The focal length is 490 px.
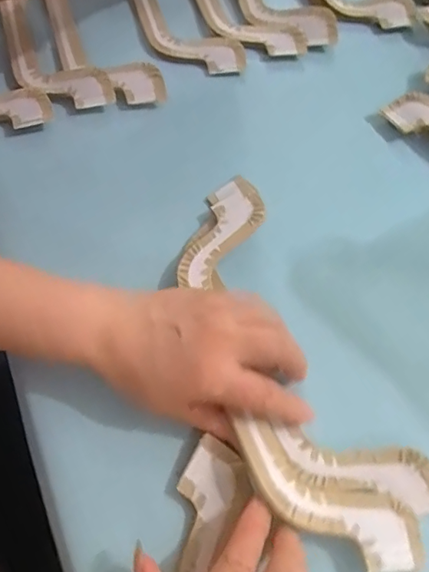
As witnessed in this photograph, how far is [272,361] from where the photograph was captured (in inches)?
11.91

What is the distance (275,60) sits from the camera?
48.5 cm

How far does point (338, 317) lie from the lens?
372 mm

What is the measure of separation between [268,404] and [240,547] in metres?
0.074

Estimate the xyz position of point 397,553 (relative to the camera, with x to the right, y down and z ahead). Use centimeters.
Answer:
(10.2, 14.8, 28.3)

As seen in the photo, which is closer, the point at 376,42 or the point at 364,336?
the point at 364,336

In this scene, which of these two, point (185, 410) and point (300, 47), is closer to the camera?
point (185, 410)

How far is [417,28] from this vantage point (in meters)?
0.507

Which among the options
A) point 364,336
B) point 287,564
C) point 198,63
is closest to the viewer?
point 287,564

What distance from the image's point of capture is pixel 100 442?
321mm

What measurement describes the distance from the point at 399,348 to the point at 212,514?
0.578 ft

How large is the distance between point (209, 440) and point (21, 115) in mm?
322

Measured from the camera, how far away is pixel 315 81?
0.474m

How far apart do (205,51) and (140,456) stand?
14.83 inches

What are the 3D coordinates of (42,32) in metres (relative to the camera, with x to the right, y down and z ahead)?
(-0.180, -0.265, 0.504)

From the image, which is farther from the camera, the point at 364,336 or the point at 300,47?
the point at 300,47

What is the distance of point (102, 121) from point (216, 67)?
12.6 centimetres

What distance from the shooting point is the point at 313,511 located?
0.930 feet

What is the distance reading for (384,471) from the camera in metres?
0.309

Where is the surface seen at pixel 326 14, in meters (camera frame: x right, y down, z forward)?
(0.111, -0.269, 0.485)

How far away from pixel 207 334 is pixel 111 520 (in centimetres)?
12.5

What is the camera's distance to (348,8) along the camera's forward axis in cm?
51.4

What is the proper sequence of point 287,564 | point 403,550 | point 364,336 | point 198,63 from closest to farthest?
point 287,564, point 403,550, point 364,336, point 198,63
